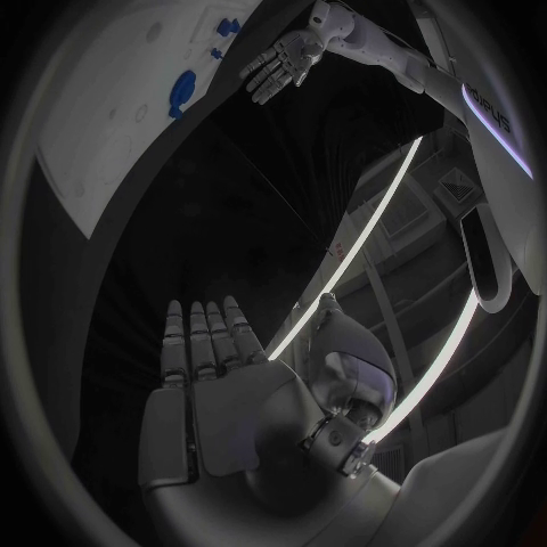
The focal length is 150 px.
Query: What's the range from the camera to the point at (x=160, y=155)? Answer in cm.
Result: Approx. 28.2 cm.
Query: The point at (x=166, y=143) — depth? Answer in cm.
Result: Approx. 27.7 cm.
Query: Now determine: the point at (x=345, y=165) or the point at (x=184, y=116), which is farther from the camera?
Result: The point at (x=345, y=165).
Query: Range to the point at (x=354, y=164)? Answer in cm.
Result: Approx. 117.5 cm.
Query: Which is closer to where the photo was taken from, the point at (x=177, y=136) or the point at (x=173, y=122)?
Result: The point at (x=173, y=122).
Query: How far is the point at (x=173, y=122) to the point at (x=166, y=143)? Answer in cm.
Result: Approx. 5.5 cm.
